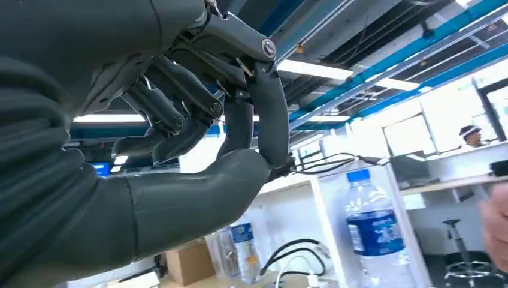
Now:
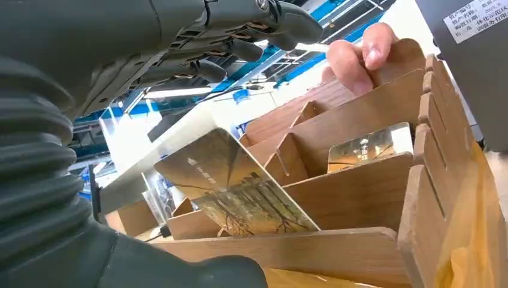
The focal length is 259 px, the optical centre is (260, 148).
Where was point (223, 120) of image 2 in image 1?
[329, 206]
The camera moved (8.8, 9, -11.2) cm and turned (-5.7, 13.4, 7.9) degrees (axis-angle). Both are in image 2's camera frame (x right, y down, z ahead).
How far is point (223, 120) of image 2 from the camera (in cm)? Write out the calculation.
Match in image 1: (329, 206)
Lens distortion: small
Without the rotation = (329, 206) rotated by (5.7, -13.4, -7.9) degrees = (272, 172)
Shift in y = 172 - 120 = 52 px
Pixels from centre = 172 - 148 = 24 px
Depth = (focal length × move down - pixels from centre × move ahead) / shift = (259 × 9 - 24 × (-11.2)) / 52 = (2331 - (-268.8)) / 52 = 2599.8 / 52 = 50.0 cm
